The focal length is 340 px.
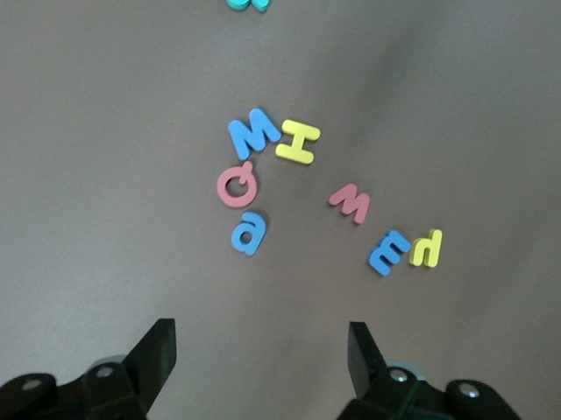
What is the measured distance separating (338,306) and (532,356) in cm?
20.1

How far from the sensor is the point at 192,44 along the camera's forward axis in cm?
26.9

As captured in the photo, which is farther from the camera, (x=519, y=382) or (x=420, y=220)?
(x=519, y=382)

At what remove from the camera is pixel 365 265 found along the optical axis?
300mm

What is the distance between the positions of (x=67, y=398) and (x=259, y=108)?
232 millimetres

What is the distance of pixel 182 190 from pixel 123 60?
0.111 meters

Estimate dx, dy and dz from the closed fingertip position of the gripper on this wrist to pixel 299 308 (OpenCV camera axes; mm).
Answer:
(24, 21, 132)

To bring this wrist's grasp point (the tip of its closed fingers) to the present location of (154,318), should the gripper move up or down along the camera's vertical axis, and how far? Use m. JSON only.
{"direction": "down", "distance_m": 0.026}

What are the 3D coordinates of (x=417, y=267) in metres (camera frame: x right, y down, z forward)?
(0.121, 0.048, 0.305)

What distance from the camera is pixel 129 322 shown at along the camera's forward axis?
0.281 metres

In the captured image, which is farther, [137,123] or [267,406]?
[267,406]

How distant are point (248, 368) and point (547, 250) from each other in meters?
0.298

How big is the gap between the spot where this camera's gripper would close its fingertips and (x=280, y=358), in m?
0.149

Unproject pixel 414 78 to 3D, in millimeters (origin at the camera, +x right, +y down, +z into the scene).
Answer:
(113, -117, 291)

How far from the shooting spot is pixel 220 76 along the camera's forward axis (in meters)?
0.274

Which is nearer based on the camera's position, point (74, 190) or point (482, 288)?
point (74, 190)

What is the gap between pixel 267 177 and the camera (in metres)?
0.285

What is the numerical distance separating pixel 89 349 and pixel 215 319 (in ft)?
0.346

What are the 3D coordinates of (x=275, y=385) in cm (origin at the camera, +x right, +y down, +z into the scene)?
(-0.7, 15.3, 30.0)

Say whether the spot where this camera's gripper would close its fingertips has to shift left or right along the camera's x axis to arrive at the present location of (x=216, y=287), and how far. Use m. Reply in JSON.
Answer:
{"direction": "left", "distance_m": 0.046}

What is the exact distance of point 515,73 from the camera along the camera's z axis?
11.85 inches

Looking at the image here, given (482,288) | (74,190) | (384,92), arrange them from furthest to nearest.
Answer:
(482,288) > (384,92) > (74,190)

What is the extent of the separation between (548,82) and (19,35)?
1.449 feet

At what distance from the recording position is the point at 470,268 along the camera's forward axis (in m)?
0.311

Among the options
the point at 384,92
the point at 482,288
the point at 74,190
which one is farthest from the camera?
the point at 482,288

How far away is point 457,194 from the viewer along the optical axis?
0.304m

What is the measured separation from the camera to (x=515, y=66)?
0.301m
